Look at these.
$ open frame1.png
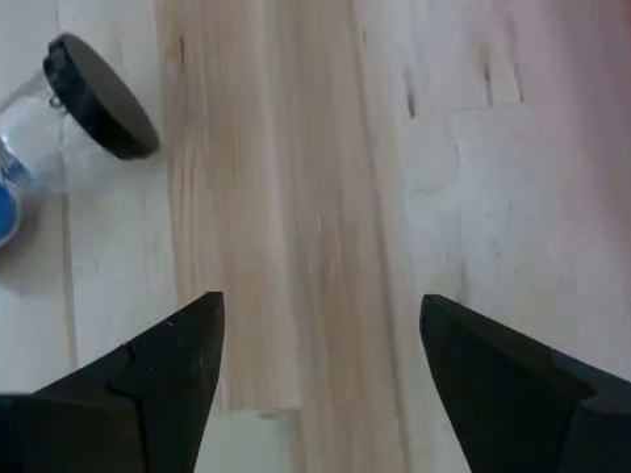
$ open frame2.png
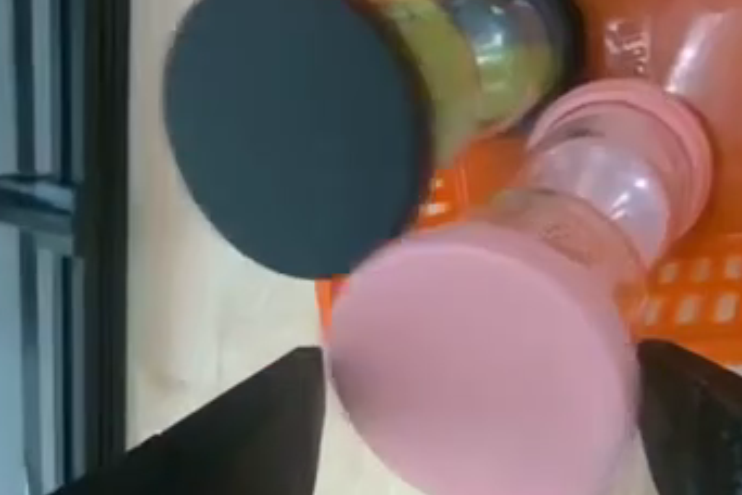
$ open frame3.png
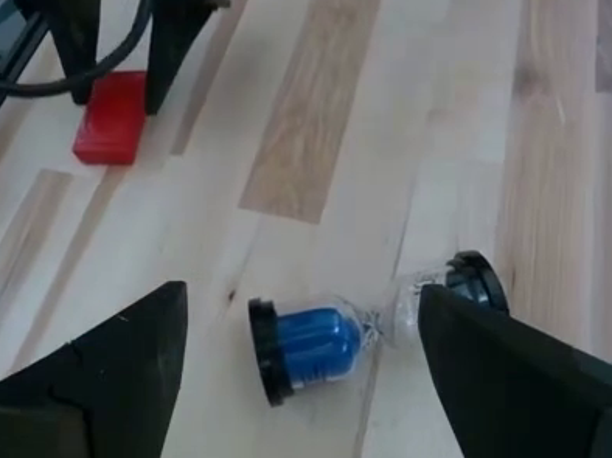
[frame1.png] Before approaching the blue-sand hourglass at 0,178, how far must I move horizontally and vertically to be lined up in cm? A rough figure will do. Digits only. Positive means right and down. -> [-11, -2]
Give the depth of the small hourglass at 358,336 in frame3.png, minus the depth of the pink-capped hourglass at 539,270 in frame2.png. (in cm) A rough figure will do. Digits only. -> 12
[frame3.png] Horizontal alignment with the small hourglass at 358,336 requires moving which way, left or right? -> right
